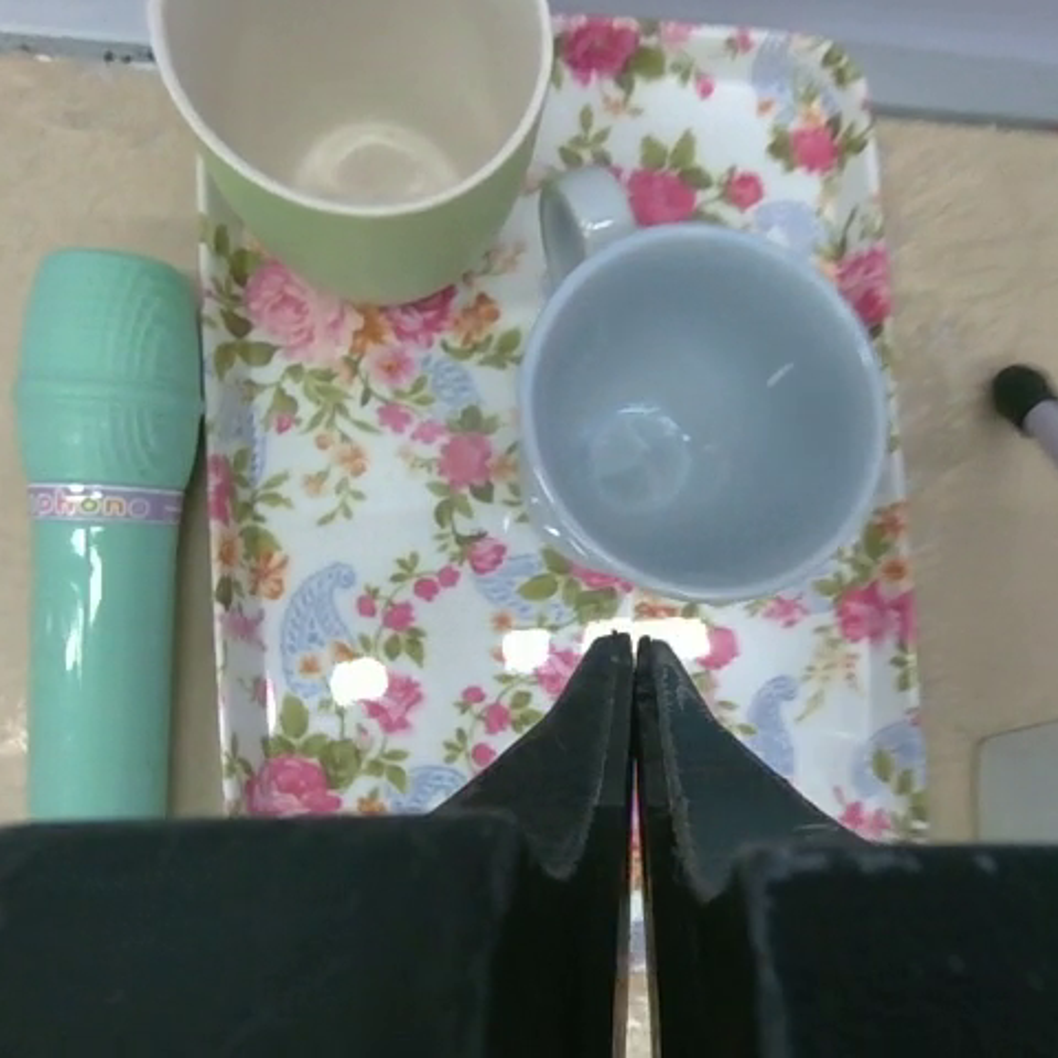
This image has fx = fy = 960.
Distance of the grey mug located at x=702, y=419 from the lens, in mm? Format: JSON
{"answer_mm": 271}

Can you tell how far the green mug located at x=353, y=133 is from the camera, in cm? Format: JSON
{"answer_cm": 28.7}

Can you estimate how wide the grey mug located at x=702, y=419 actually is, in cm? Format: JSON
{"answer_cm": 8.3}

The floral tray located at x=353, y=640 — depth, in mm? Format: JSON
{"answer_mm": 286}

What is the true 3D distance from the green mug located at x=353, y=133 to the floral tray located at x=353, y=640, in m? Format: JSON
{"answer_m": 0.153}

